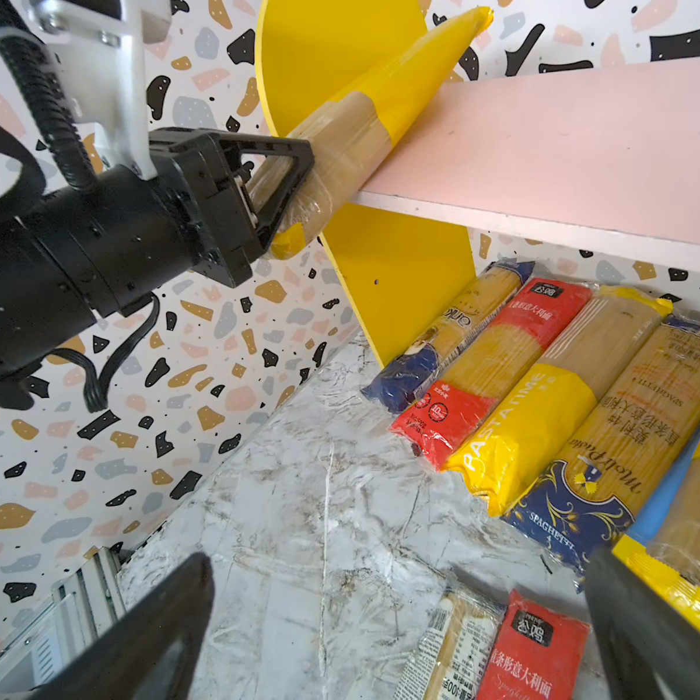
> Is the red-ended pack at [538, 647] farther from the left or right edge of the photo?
Left.
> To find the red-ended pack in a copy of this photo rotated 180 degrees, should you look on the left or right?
Left.
